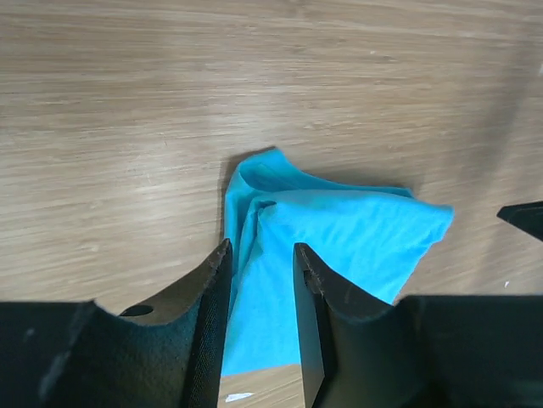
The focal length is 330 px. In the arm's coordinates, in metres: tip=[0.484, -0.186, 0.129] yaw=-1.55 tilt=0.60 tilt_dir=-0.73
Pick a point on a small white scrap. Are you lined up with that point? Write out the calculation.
Small white scrap: pixel (243, 395)
Spot straight below the gripper: (199, 168)
Error right in the image ~ 0.029 m
Error up in the image ~ -0.288 m
Image right, in the arm's axes = (cos(yaw), sin(yaw)) = (cos(-1.55), sin(-1.55)) = (0.021, -1.000)
Image up, in the arm's axes = (-sin(yaw), cos(yaw)) = (1.000, 0.021)
Move = error right * image right + error up * image up = 0.029 * (0.021, -1.000) + (-0.288) * (1.000, 0.021) = (-0.287, -0.035) m
New position = tip + move = (0.484, -0.186) + (-0.287, -0.035) = (0.197, -0.221) m
Length of the move = sqrt((-0.287)**2 + (-0.035)**2) = 0.289 m
Lined up (within 0.02 m)? 0.289 >= 0.02, so no
